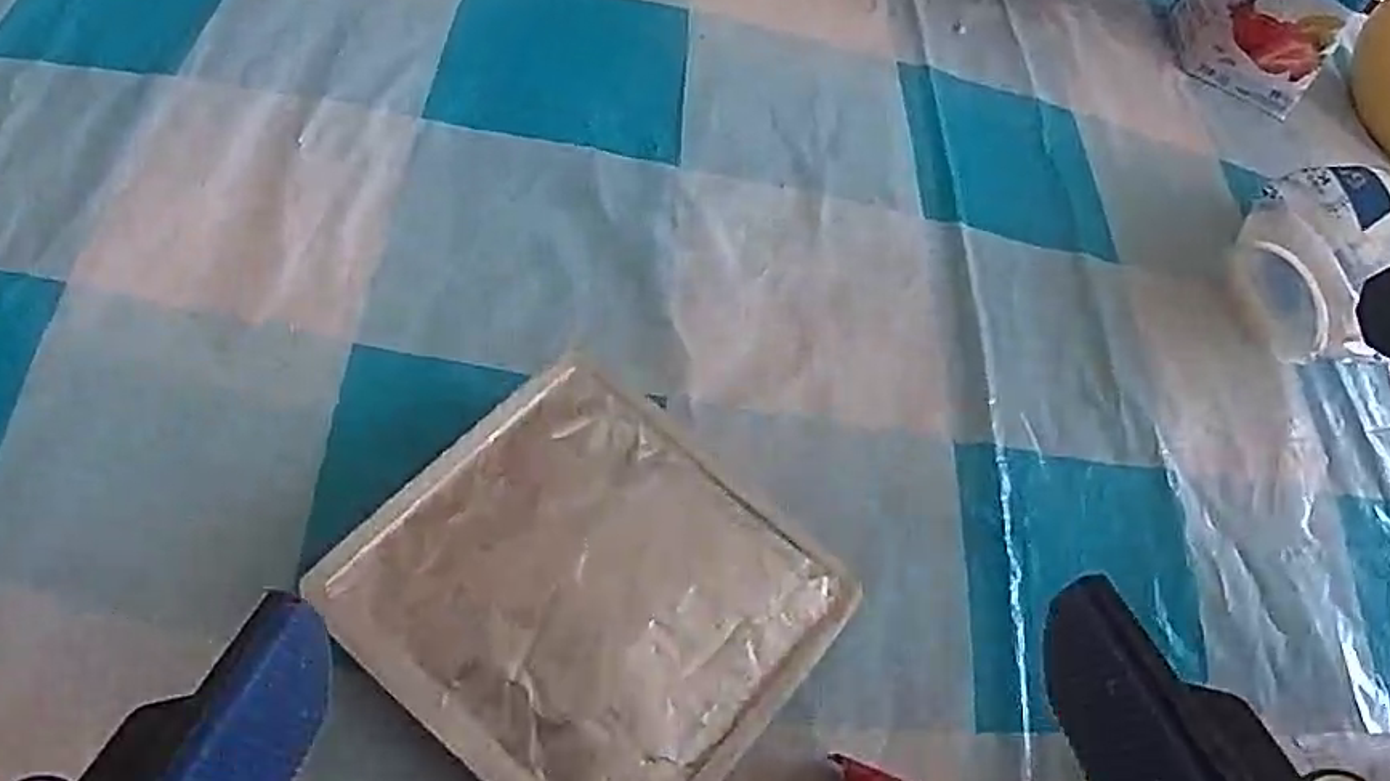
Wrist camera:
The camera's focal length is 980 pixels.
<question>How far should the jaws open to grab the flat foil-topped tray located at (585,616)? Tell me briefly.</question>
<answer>The flat foil-topped tray located at (585,616) measures 0.063 metres across.</answer>
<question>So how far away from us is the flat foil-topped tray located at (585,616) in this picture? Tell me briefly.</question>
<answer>Measured from the camera, the flat foil-topped tray located at (585,616) is 0.137 metres away.</answer>
